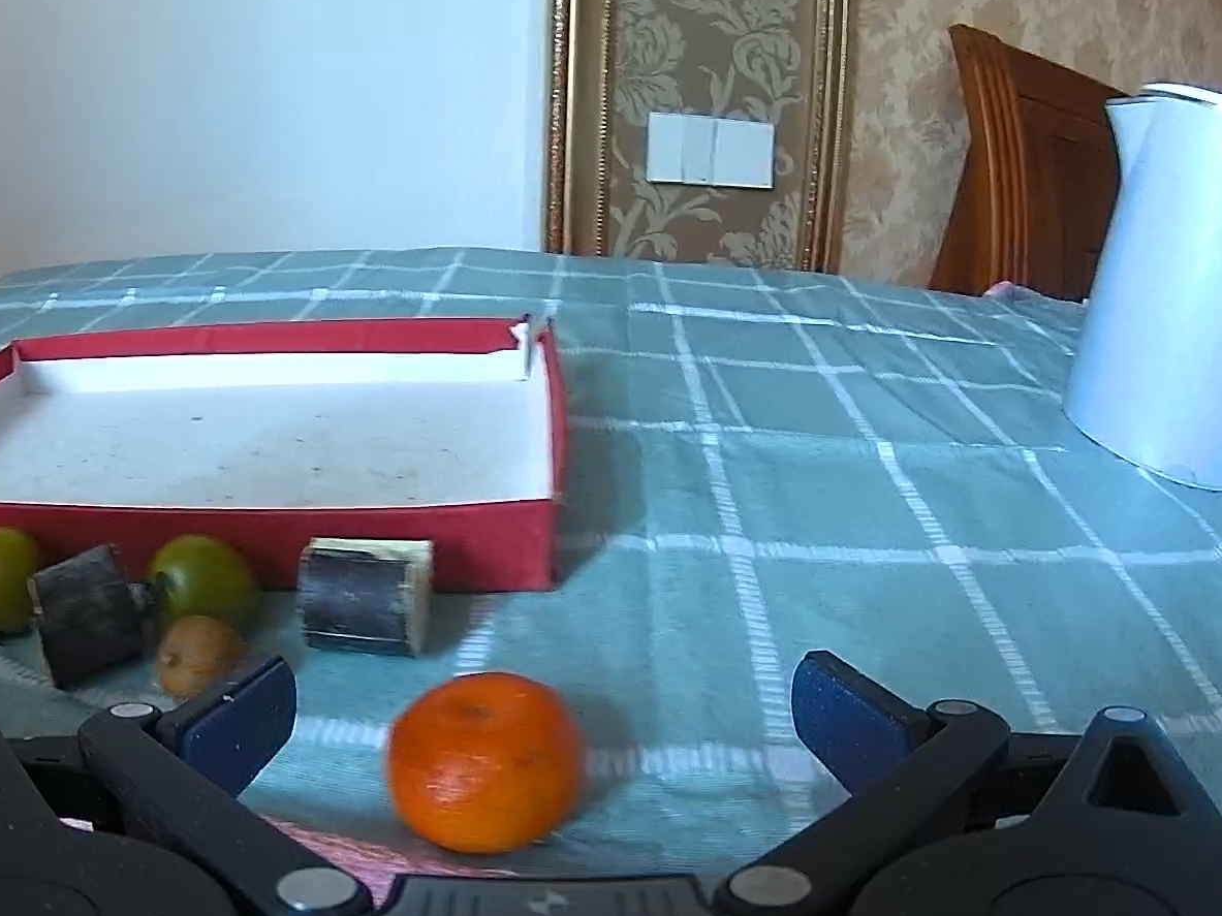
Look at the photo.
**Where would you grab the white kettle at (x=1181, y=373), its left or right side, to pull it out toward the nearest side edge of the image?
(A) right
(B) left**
A

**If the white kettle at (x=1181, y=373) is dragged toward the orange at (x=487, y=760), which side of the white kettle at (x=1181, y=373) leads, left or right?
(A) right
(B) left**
B

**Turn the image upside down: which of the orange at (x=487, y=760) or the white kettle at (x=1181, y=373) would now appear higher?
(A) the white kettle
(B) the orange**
B

